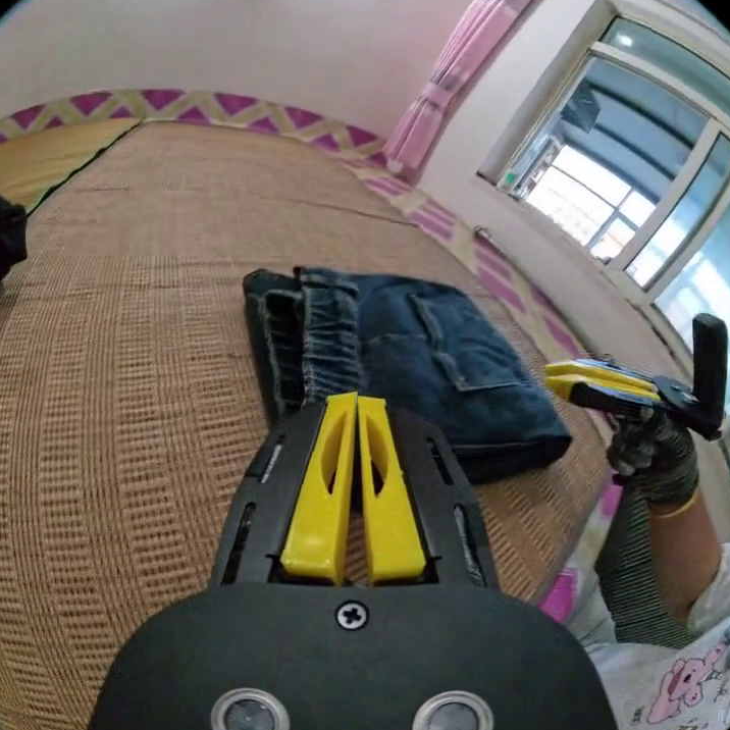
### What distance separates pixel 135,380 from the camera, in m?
0.202 m.

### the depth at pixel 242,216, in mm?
466 mm.

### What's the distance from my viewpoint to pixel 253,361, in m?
0.270 m.

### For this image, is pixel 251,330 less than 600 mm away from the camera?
Yes.

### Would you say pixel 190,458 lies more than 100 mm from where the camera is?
Yes.

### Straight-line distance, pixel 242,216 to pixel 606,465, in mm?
869 mm.

